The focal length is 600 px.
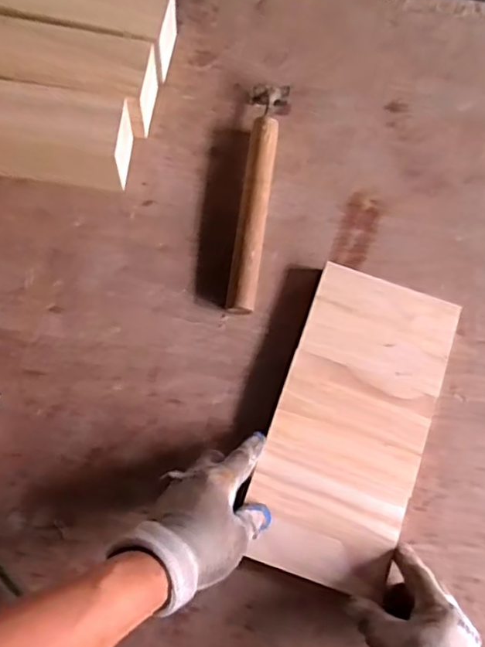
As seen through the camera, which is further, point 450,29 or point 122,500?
point 450,29

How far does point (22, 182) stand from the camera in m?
0.69

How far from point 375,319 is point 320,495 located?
0.19m

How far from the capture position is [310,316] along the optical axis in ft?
2.13

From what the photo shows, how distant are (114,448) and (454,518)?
355mm

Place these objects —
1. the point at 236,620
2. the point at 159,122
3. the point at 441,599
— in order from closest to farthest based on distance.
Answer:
the point at 441,599, the point at 236,620, the point at 159,122

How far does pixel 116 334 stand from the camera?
647 millimetres

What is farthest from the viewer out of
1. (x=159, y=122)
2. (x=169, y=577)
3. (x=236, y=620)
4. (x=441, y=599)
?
(x=159, y=122)

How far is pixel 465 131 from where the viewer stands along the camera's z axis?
759 mm

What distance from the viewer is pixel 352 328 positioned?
0.64 m

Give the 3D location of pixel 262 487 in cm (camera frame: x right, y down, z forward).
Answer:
(2.0, 16.3, 59.8)

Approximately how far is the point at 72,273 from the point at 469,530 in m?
0.50

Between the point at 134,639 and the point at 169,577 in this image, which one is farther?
the point at 134,639

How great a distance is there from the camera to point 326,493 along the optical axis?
1.968 ft

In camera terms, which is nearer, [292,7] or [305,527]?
[305,527]

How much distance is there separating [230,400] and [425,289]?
0.833ft

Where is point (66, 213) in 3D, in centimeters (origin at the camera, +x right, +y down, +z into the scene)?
(-19.9, -12.4, 68.0)

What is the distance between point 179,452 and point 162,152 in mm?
351

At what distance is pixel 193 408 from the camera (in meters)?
0.63

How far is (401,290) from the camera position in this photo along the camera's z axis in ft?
2.13

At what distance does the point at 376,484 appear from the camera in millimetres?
601

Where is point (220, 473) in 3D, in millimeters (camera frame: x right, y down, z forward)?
(-20, 136, 542)

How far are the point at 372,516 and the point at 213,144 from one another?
1.487ft
